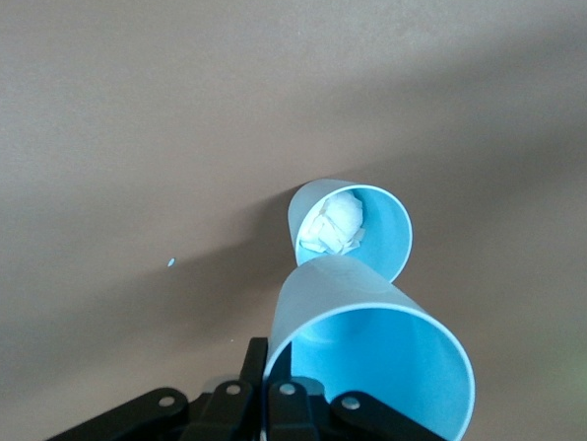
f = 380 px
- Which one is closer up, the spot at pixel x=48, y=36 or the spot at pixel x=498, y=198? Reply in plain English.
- The spot at pixel x=48, y=36 is nearer.
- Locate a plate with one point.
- This photo doesn't show any plate.
